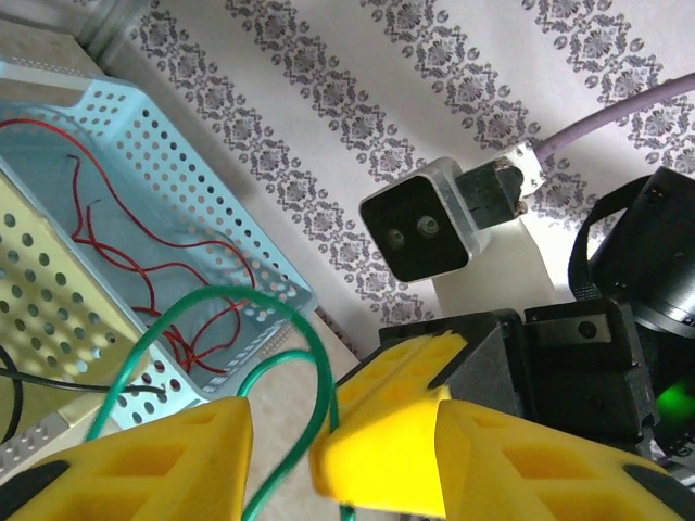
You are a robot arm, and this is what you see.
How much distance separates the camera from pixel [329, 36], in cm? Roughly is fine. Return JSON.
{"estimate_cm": 56}
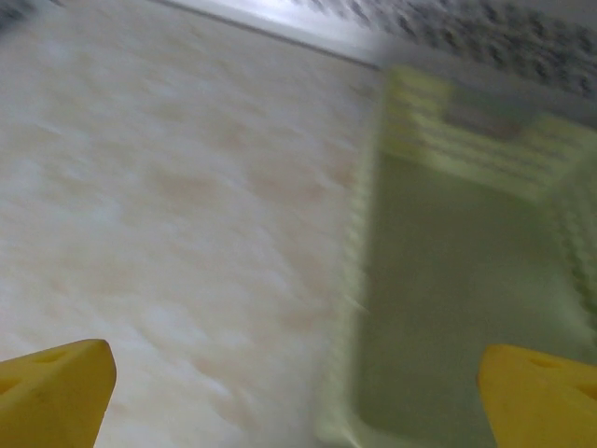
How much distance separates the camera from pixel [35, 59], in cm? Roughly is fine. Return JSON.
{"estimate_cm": 34}
